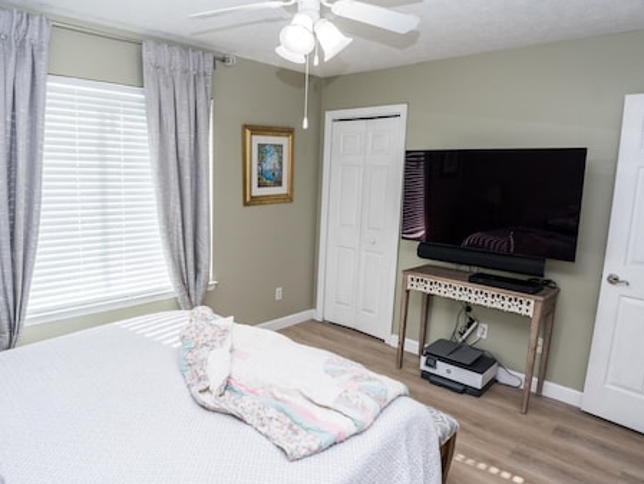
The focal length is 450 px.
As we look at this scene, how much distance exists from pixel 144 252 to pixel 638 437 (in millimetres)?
3420

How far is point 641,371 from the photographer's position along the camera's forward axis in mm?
2991

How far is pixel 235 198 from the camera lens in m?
3.74

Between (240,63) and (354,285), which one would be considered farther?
(354,285)

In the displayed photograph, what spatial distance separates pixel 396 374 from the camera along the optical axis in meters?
3.61

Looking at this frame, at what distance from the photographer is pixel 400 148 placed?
397cm

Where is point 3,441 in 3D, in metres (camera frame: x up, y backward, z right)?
(-0.66, -1.39, -1.05)

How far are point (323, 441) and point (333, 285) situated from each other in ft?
10.2

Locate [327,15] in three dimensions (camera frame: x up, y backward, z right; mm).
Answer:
(1249, -2513, 23)

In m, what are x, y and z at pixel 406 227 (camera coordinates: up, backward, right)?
(0.12, -3.74, 0.66)

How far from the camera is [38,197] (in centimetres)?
249

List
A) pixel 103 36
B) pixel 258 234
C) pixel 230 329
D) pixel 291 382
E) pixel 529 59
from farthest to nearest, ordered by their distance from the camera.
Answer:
pixel 258 234
pixel 529 59
pixel 103 36
pixel 230 329
pixel 291 382

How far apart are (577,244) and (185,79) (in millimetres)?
2869

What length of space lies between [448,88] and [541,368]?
2.18 m

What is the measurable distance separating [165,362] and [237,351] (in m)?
0.34

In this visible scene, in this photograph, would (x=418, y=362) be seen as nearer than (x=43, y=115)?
No

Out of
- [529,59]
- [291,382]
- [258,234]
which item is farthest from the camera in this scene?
[258,234]

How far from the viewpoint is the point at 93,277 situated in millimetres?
2960

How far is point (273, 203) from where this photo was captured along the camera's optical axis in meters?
4.07

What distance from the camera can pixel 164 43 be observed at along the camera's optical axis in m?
3.05

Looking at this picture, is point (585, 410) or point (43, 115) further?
point (585, 410)

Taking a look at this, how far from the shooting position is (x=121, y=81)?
9.48 feet

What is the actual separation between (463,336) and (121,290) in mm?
2640
